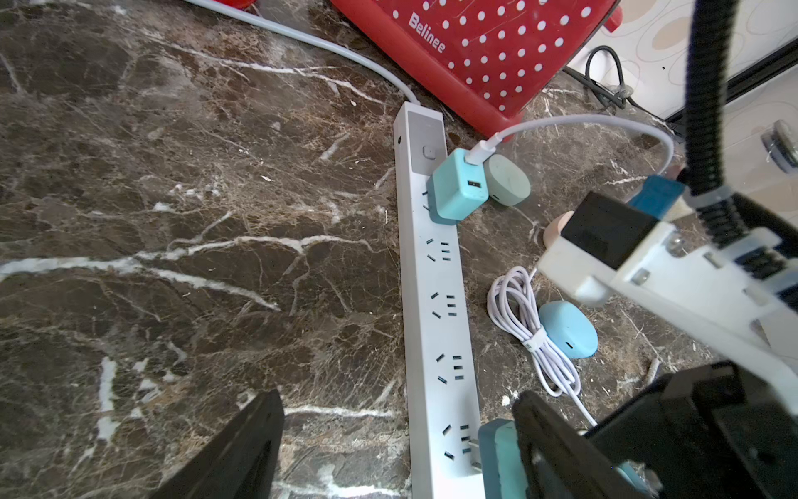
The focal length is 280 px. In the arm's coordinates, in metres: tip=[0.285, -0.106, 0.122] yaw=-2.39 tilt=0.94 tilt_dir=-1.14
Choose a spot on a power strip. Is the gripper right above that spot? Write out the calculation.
Power strip: at (442, 381)
Spot straight below the gripper: (330, 392)
Offset right in the picture ~ 0.071 m
Offset up in the picture ~ 0.006 m
Picture right, in the arm's axes = (cos(yaw), sin(yaw)) = (cos(-2.39), sin(-2.39)) = (-0.731, -0.683)
Picture up, in the arm's axes = (-sin(yaw), cos(yaw)) = (0.683, -0.731)
Move = offset right * picture right + offset up * picture up = 0.071 * (-0.731, -0.683) + 0.006 * (0.683, -0.731) = (-0.048, -0.053) m
Goal = tip + move = (0.285, -0.106) + (-0.048, -0.053) = (0.237, -0.159) m
Distance to move = sqrt((-0.048)**2 + (-0.053)**2) = 0.072 m
Lined up (within 0.02 m)? 0.072 >= 0.02, so no
